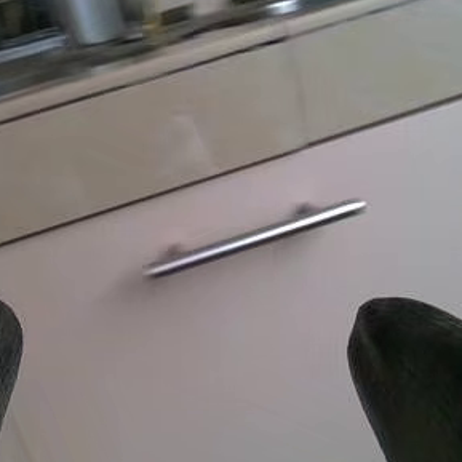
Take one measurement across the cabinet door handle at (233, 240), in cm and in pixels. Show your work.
Real size ≈ 14.8 cm
Opposite edges: (146, 269), (361, 200)
Size in the image = √((361 − 146)² + (269 − 200)²) = 226 px
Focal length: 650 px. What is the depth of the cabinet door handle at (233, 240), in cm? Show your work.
Depth = focal length × real size ÷ size in the image = 650 × 14.8 ÷ 226 = 42.6 cm
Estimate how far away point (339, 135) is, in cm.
43.8
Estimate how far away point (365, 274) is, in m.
0.479
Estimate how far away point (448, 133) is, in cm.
45.6
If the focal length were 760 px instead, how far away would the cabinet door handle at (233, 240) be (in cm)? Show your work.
Depth = focal length × real size ÷ size in the image = 760 × 14.8 ÷ 226 = 49.8 cm
